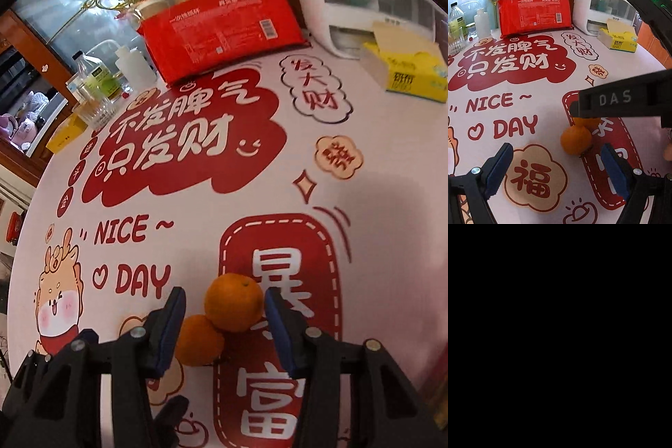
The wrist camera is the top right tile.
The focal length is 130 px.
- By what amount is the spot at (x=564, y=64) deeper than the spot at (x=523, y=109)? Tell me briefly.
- The spot at (x=564, y=64) is farther by 9.2 centimeters.
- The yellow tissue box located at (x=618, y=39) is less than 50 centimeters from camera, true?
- Yes
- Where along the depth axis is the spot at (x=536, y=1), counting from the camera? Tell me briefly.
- I'd estimate 31.6 centimeters.
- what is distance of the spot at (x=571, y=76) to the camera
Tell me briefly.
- That's 26.5 centimeters.
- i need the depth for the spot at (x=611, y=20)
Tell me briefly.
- Somewhere near 36.8 centimeters.
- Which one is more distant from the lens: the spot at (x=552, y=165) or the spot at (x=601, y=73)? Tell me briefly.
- The spot at (x=601, y=73), I'd say.
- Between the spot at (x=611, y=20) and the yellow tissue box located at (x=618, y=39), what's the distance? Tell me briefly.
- I'd say 9.6 centimeters.
